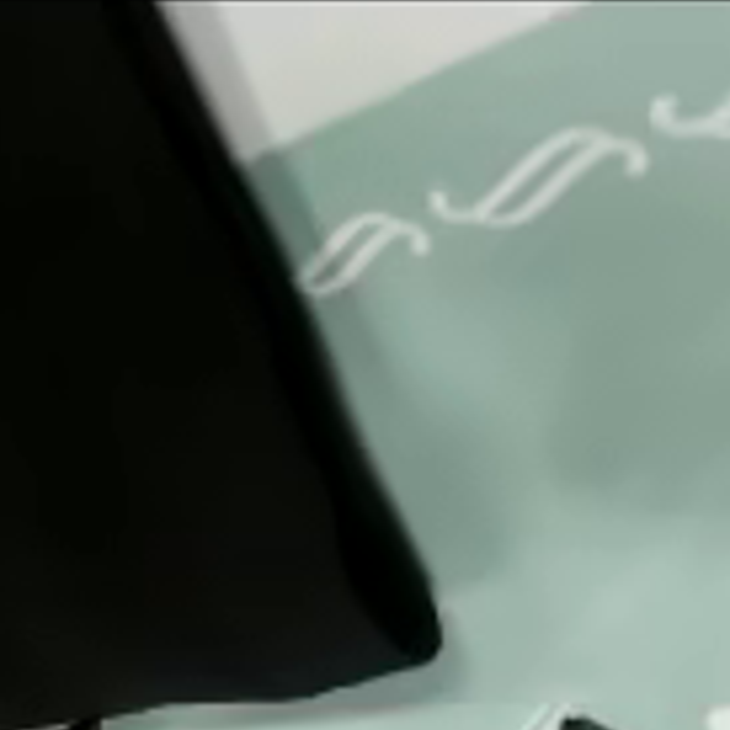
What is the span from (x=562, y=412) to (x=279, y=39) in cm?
7.3

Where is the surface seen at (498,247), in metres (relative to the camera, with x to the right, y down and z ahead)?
(0.020, -0.018, 0.191)

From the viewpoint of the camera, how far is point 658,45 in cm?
17.0

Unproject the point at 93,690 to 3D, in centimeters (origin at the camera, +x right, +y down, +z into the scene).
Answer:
(-6.5, 7.7, 28.2)

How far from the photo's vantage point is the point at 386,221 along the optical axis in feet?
0.65

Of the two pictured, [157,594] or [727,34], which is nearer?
[727,34]

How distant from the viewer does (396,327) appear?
205 millimetres

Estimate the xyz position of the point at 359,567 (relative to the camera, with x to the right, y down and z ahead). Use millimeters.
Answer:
(-1, 38, 227)

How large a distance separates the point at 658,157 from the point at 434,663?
10.3 centimetres

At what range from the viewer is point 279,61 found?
0.20m

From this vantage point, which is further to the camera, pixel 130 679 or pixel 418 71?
pixel 130 679

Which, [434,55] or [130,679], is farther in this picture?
[130,679]

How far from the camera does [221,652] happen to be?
25.4 cm

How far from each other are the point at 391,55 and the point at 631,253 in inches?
1.83

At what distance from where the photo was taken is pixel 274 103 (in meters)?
0.20

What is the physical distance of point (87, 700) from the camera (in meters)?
0.28

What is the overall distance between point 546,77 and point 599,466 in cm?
6.0

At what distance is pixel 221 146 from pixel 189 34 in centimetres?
1.8

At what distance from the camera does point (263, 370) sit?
0.723 ft

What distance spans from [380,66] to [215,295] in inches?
2.06

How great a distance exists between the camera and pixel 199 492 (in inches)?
9.42
